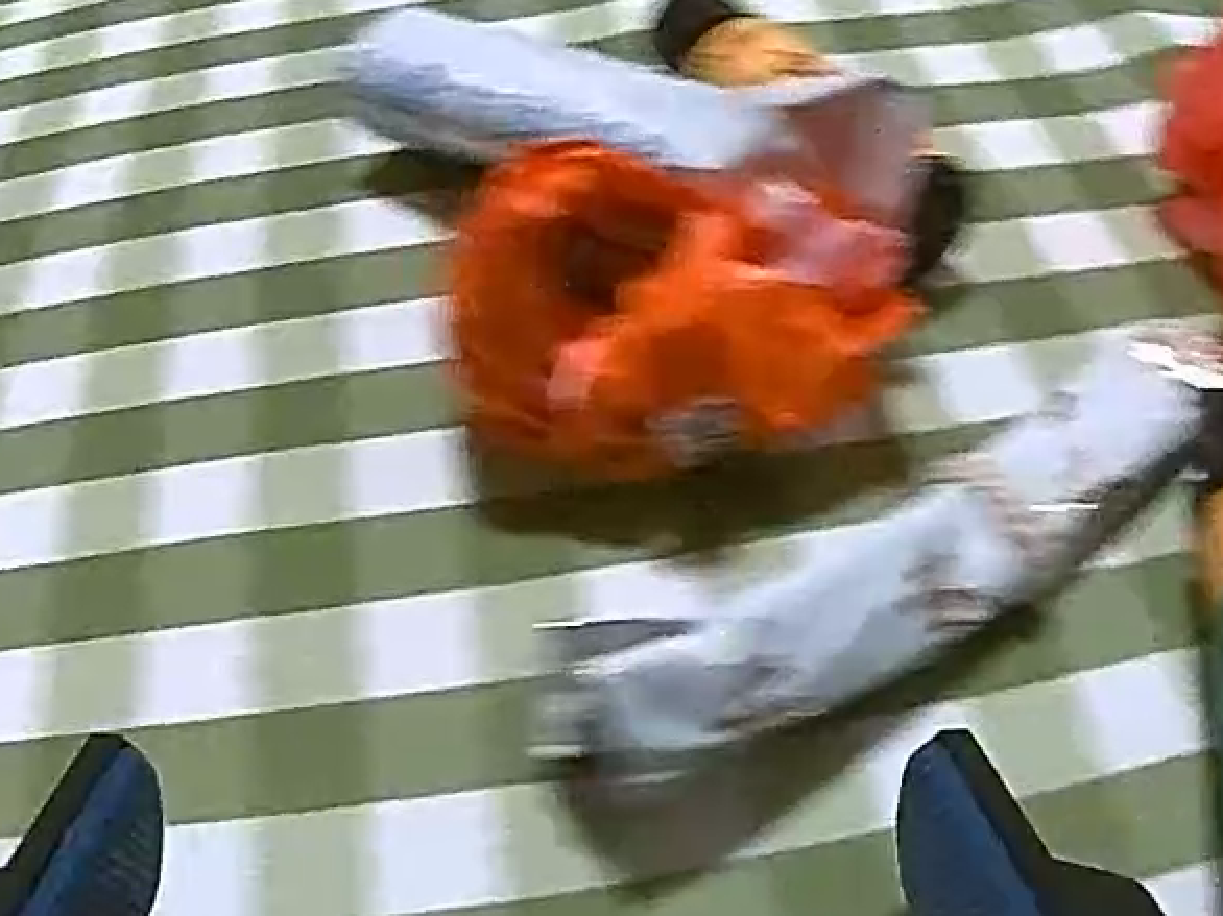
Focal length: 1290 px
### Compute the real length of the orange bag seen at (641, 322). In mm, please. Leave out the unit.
56

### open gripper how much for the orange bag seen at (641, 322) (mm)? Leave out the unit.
39

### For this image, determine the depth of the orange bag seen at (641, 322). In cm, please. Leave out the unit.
15.9

